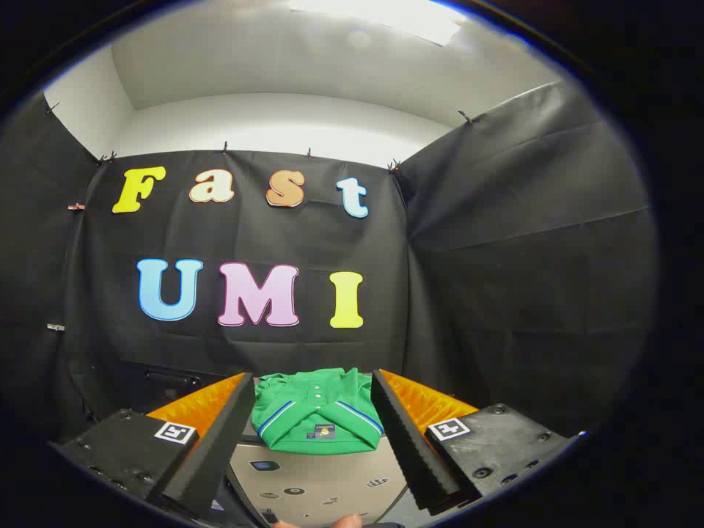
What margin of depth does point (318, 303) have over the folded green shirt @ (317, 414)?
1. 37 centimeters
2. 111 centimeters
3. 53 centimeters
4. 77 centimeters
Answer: 4.
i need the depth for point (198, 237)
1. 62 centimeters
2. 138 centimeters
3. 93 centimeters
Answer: 3.
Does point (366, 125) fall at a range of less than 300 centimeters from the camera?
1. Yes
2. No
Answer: 1.
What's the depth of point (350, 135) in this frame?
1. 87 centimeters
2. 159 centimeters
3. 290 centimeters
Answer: 2.
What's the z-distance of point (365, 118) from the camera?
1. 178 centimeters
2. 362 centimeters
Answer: 1.
